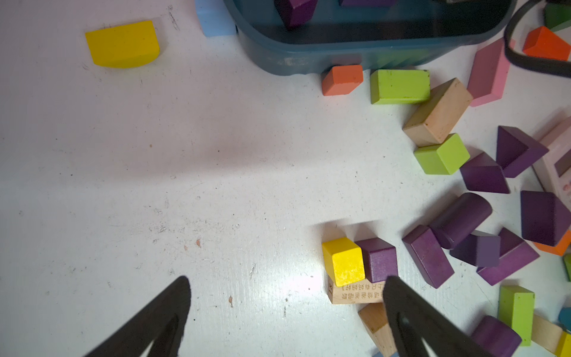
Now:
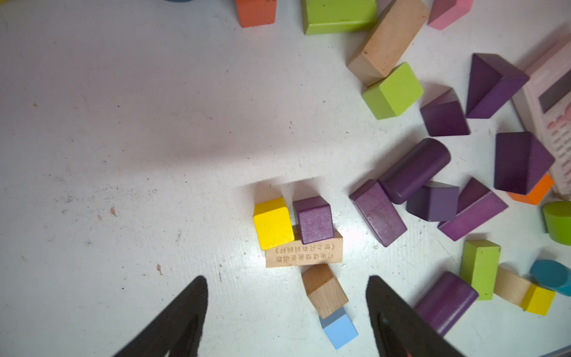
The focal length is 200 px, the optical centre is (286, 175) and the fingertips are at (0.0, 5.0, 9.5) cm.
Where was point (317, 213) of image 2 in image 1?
[385, 254]
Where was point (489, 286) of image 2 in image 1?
[527, 332]
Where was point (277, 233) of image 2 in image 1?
[351, 271]
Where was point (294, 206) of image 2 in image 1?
[361, 247]
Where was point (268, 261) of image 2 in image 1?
[334, 297]
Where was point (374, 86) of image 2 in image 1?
[430, 149]
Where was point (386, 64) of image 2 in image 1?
[441, 133]
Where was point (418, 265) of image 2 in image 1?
[461, 308]
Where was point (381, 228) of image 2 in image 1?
[432, 270]
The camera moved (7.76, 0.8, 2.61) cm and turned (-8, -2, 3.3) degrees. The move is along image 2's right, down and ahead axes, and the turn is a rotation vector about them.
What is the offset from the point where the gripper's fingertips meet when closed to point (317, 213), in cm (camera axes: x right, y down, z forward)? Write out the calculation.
Same point in image 1: (385, 254)
Lens distortion: small
With the camera's turn undone = (385, 254) rotated by (8, 2, -3.3) degrees = (393, 219)
Disparity in x = 393 - 317 = 76 px
Pixels from centre = 393 - 286 = 107 px
Depth = (focal length × move right - pixels from centre × move ahead) / disparity = (200 × 7.76 - 107 × 2.61) / 76 = (1552 - 279.27) / 76 = 1272.73 / 76 = 16.7 cm
Right of the camera ≈ 2.6 cm
Down from the camera ≈ 2.9 cm
From the fingertips = (right, down, depth) - fingertips = (2.6, 2.9, 16.7) - (0.0, 5.0, 9.5) = (2.6, -2.1, 7.2) cm
Between the fingers? no
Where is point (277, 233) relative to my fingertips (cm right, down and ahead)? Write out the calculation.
Same point in image 1: (351, 271)
Lens distortion: small
With the camera's turn undone = (351, 271) rotated by (8, 2, -3.3) degrees = (360, 236)
Disparity in x = 360 - 277 = 83 px
Pixels from centre = 360 - 286 = 74 px
Depth = (focal length × move right - pixels from centre × move ahead) / disparity = (200 × 7.76 - 74 × 2.61) / 83 = (1552 - 193.14) / 83 = 1358.86 / 83 = 16.4 cm
Right of the camera ≈ -0.7 cm
Down from the camera ≈ 4.5 cm
From the fingertips = (right, down, depth) - fingertips = (-0.7, 4.5, 16.4) - (0.0, 5.0, 9.5) = (-0.7, -0.5, 6.9) cm
Between the fingers? no
